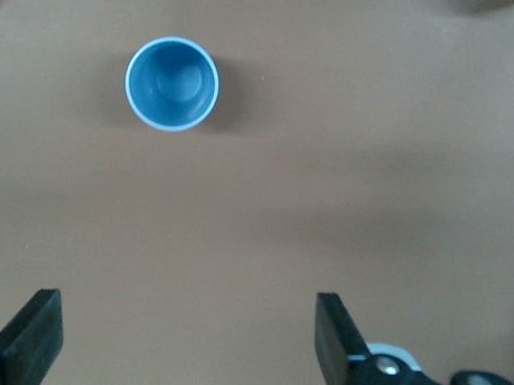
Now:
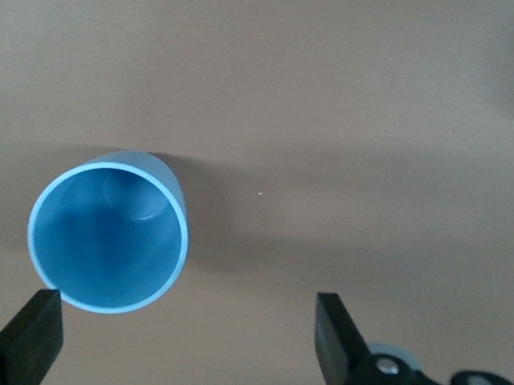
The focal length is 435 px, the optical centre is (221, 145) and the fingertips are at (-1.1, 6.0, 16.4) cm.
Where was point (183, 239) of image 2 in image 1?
[215, 89]
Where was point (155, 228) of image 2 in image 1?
[192, 101]
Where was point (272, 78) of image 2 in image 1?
out of view
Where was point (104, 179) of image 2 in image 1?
[158, 70]
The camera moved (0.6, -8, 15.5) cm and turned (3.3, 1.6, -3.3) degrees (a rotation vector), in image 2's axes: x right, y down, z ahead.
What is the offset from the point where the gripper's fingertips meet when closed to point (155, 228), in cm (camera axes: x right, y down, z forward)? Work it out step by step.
Match in image 1: (192, 101)
Lens distortion: small
With the camera's turn undone = (192, 101) rotated by (-3.3, -1.6, 3.3) degrees = (182, 124)
Shift in y = 124 - 228 = -104 px
Pixels from centre = 124 - 145 = -21 px
Depth = (focal length * move down - pixels from centre * move ahead) / shift = (435 * (-8) - (-21) * 15.5) / (-104) = (-3480 - (-325.5)) / (-104) = -3154.5 / (-104) = 30.3 cm
Right of the camera = (x - centre x) * depth / focal length = (155 - 221) * 30.3 / 435 = -4.6 cm
Down from the camera = (y - centre y) * depth / focal length = (228 - 145) * 30.3 / 435 = 5.8 cm
From the fingertips = (right, down, depth) - fingertips = (-4.6, 5.8, 30.3) - (-1.1, 6.0, 16.4) = (-3.5, -0.2, 13.9) cm
Would the fingertips close on that exact spot? no
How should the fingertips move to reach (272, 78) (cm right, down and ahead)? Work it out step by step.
Match in image 1: out of view, so can't triangulate
Depth: about 30.9 cm
Right of the camera = (x - centre x) * depth / focal length = (272 - 221) * 30.9 / 435 = 3.6 cm
Down from the camera = (y - centre y) * depth / focal length = (78 - 145) * 30.9 / 435 = -4.8 cm
From the fingertips = (right, down, depth) - fingertips = (3.6, -4.8, 30.9) - (-1.1, 6.0, 16.4) = (4.7, -10.8, 14.5) cm
Would the fingertips close on that exact spot? no
